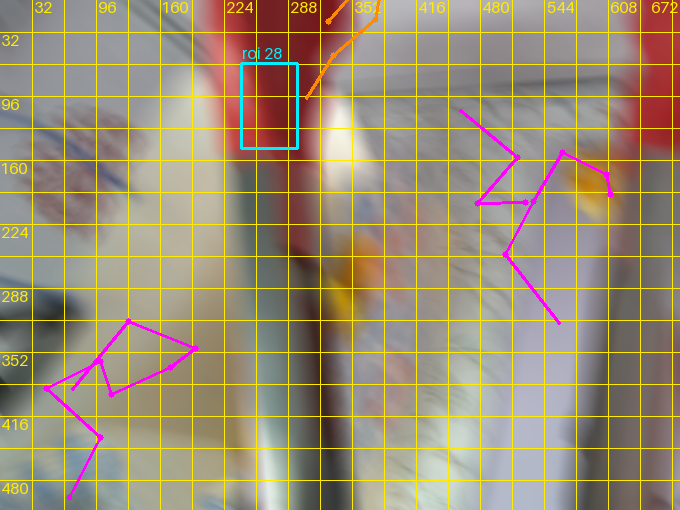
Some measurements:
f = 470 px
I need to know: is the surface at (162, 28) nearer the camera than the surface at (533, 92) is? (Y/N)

N

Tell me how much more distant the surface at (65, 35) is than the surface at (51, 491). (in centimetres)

36.6 cm, approximately.

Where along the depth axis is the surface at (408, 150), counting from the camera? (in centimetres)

62.8 cm or so.

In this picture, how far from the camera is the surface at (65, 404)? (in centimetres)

The camera is 34.9 cm from the surface at (65, 404).

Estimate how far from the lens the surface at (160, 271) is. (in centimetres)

The surface at (160, 271) sits about 39.6 cm away.

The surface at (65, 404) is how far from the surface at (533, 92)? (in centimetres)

My estimate is 51.1 cm.

